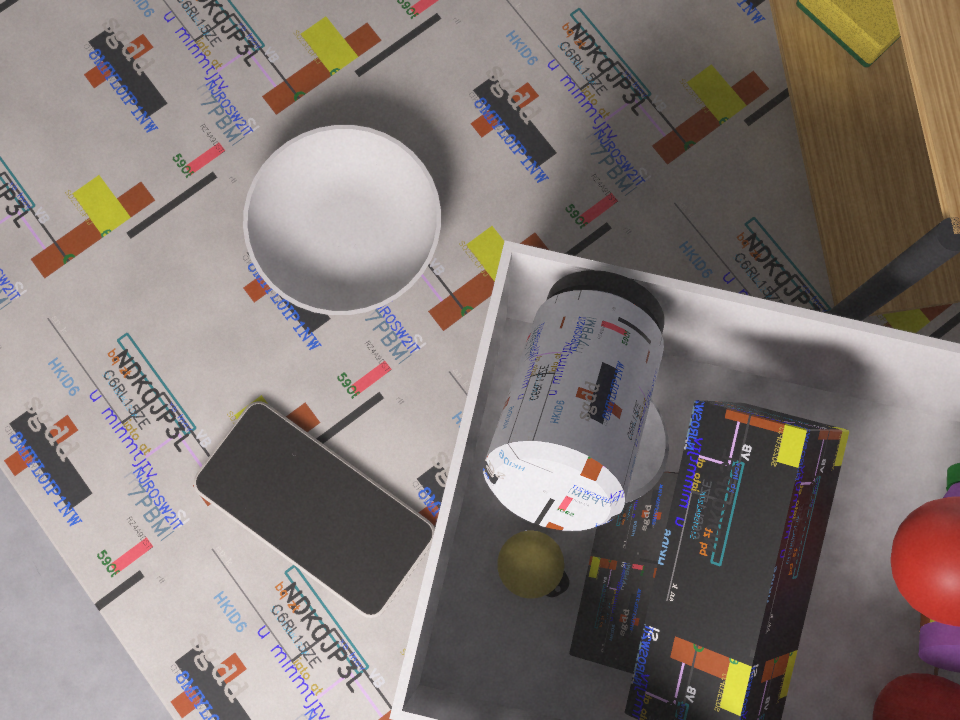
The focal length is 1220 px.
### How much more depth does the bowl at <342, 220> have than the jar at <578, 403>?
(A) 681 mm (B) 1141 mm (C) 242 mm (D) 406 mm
C

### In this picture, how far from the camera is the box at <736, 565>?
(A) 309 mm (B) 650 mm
B

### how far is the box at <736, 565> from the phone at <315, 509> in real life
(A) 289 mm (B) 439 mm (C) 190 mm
A

